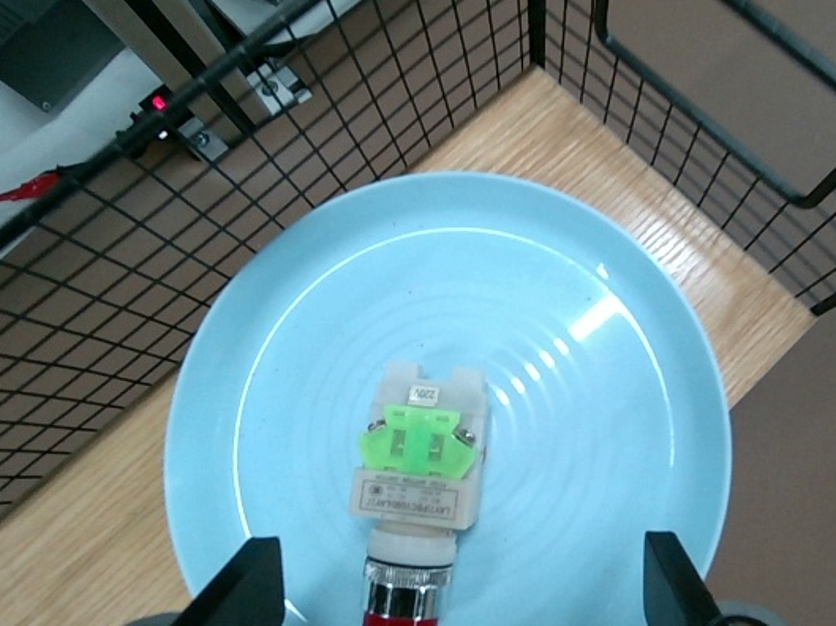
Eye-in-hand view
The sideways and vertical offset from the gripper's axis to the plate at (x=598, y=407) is 4.3 cm right and 2.5 cm up.
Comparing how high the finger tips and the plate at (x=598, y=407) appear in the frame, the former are lower.
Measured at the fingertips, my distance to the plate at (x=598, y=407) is 7.5 cm.
